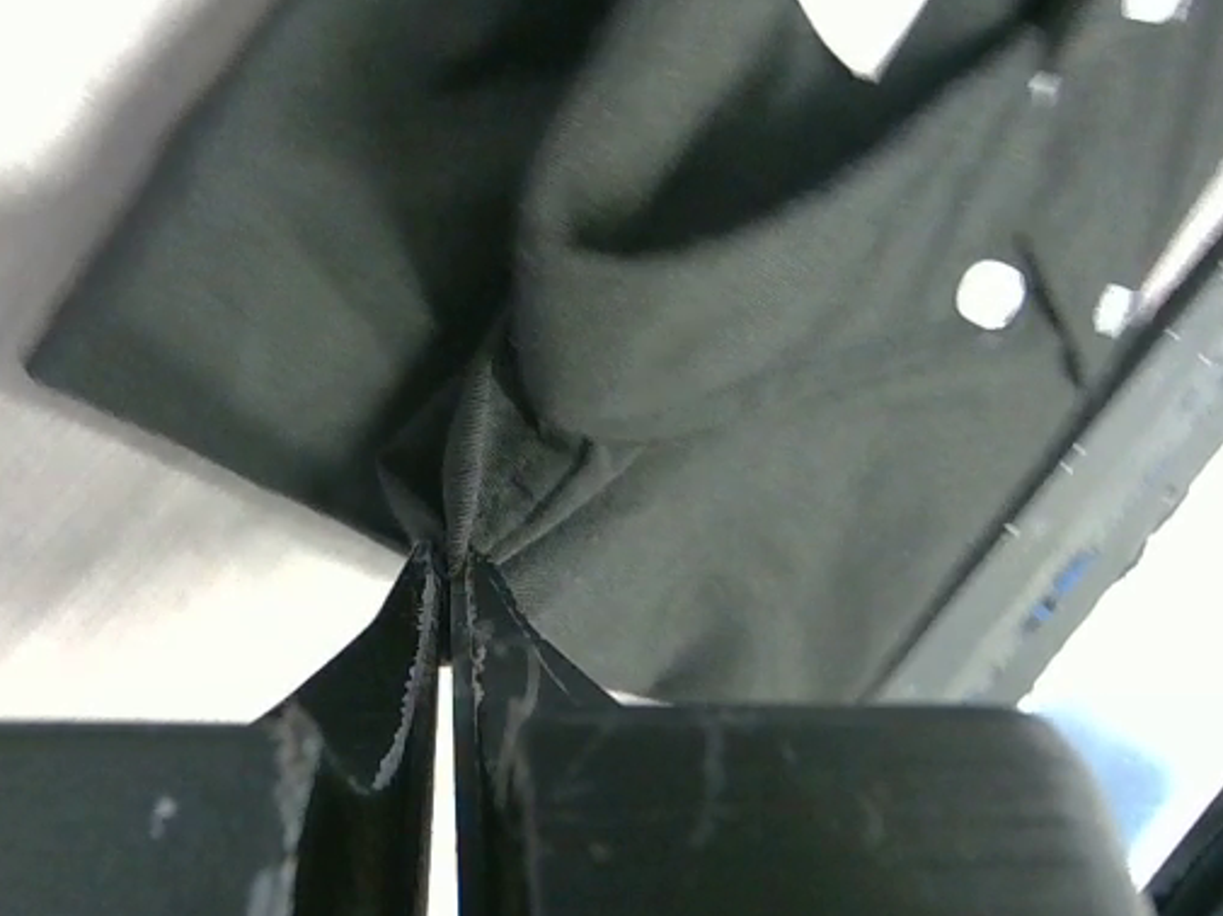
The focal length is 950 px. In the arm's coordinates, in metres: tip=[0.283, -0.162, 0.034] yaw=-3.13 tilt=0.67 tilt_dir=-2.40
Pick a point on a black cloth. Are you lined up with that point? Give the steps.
Black cloth: at (534, 262)
Going straight down, the gripper lands at: (387, 507)
Offset right in the image: about 0.026 m
Offset up in the image: about 0.041 m
Image right, in the arm's axes = (cos(yaw), sin(yaw)) = (cos(-3.13), sin(-3.13)) = (-1.000, -0.012)
Image up, in the arm's axes = (-sin(yaw), cos(yaw)) = (0.012, -1.000)
Move = offset right * image right + offset up * image up = 0.026 * (-1.000, -0.012) + 0.041 * (0.012, -1.000) = (-0.026, -0.041) m
Target = tip + move = (0.283, -0.162) + (-0.026, -0.041) = (0.257, -0.203) m
Length of the move = sqrt((-0.026)^2 + (-0.041)^2) = 0.049 m
Lined up (within 0.02 m)? 0.049 >= 0.02, so no
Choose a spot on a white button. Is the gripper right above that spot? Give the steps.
White button: at (991, 294)
Going straight down, the gripper lands at: (387, 507)
Offset right in the image: about 0.191 m
Offset up in the image: about 0.008 m
Image right, in the arm's axes = (cos(yaw), sin(yaw)) = (cos(-3.13), sin(-3.13)) = (-1.000, -0.012)
Image up, in the arm's axes = (-sin(yaw), cos(yaw)) = (0.012, -1.000)
Move = offset right * image right + offset up * image up = 0.191 * (-1.000, -0.012) + 0.008 * (0.012, -1.000) = (-0.191, -0.010) m
Target = tip + move = (0.283, -0.162) + (-0.191, -0.010) = (0.092, -0.172) m
Length of the move = sqrt((-0.191)^2 + (-0.010)^2) = 0.191 m
Lined up (within 0.02 m)? 0.191 >= 0.02, so no
